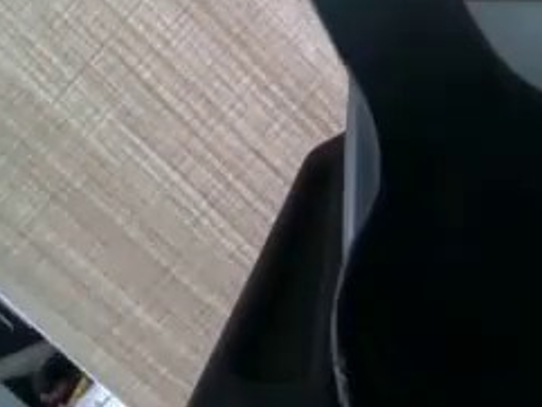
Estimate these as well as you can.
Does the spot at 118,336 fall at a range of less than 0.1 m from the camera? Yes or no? No
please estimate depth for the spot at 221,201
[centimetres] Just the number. 22.3
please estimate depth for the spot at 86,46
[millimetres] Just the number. 224
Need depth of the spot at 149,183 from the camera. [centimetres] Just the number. 22.7
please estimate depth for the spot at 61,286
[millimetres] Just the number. 238
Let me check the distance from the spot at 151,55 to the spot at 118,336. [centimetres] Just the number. 8.5
